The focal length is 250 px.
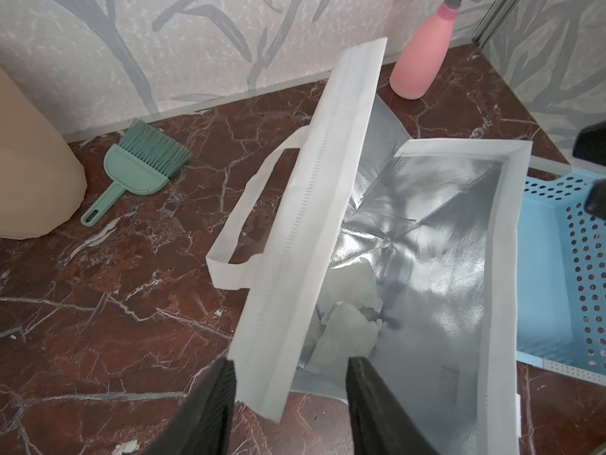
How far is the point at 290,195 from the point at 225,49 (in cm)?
43.5

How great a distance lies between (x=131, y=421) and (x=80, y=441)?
6.1 centimetres

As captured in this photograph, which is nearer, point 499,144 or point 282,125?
point 499,144

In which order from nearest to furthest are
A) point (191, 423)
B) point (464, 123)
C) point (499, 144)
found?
point (191, 423) < point (499, 144) < point (464, 123)

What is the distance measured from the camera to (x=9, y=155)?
26.7cm

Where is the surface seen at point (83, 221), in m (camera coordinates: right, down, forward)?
(-0.351, -0.009, 0.387)

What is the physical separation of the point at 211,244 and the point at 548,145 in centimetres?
70.7

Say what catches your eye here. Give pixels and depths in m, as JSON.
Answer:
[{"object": "small green brush", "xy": [136, 169], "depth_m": 0.426}, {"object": "pink bottle", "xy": [419, 59], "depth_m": 0.493}]

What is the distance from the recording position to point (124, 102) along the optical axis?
18.04 inches

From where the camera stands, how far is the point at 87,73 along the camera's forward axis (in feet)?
1.298

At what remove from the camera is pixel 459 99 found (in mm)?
578

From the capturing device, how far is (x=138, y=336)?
0.351 meters

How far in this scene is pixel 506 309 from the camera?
169 mm

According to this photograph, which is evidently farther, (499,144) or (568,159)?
(568,159)

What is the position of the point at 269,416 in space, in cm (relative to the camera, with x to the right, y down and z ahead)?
(-1.3, 7.0, 10.0)

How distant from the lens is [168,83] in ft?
1.524

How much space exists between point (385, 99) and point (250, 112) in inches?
11.37

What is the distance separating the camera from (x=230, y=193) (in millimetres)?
440
